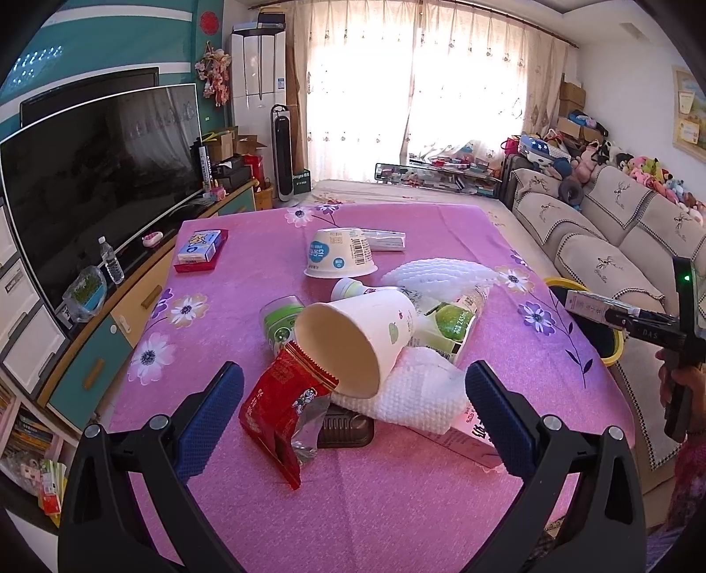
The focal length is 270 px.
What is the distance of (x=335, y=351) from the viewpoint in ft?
0.605

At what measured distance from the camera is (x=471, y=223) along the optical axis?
19.45 inches

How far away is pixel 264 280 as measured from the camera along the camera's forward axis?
358mm

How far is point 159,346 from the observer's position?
260 mm

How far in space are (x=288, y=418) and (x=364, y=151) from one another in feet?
9.404

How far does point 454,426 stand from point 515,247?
173.6 centimetres

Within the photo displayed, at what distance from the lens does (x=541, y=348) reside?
0.266 metres

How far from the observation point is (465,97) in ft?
6.678

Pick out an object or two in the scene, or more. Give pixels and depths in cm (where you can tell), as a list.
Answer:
- beige sofa (618, 238)
- white air conditioner (256, 75): 172.8 cm
- large dark television (97, 176)
- clear water bottle (111, 261)

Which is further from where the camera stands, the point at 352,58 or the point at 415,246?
the point at 352,58

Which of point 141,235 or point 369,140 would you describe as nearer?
point 141,235

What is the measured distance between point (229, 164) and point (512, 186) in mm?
2386

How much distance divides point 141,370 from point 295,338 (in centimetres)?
20.1

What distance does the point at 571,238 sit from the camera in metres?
1.189

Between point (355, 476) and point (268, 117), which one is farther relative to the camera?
point (268, 117)

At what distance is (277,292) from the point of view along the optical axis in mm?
342

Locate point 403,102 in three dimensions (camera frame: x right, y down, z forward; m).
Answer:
(0.532, -1.901, 2.222)

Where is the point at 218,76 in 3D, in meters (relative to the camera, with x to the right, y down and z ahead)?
(-1.061, -1.734, 1.474)
